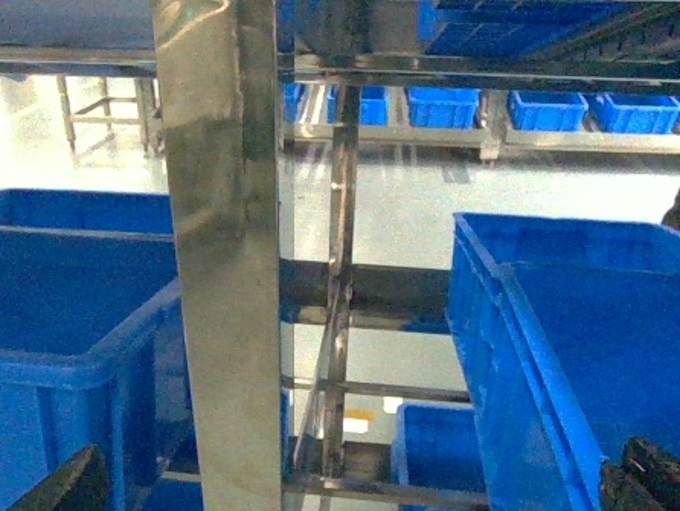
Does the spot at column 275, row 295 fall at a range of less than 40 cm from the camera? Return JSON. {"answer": true}
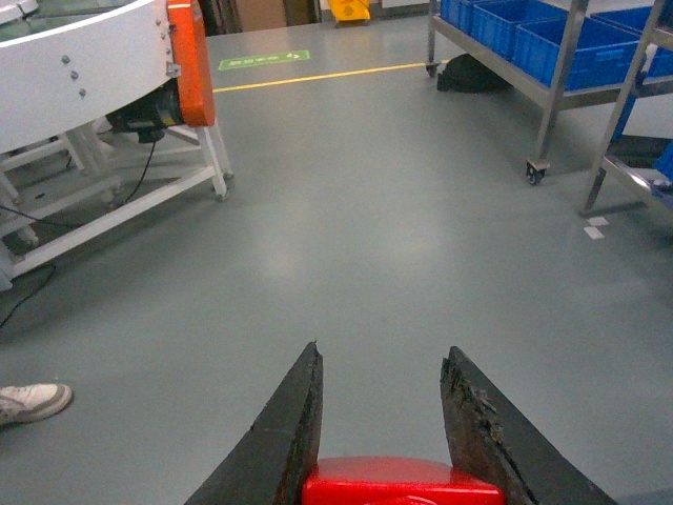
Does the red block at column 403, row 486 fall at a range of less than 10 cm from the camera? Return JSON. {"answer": true}
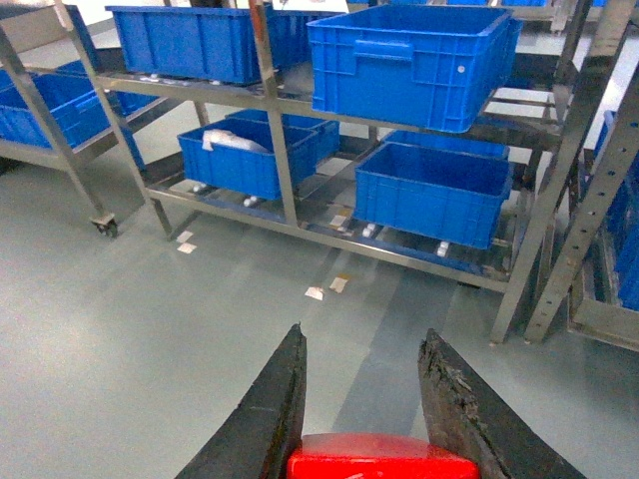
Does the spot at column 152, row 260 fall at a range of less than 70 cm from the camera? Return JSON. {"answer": false}
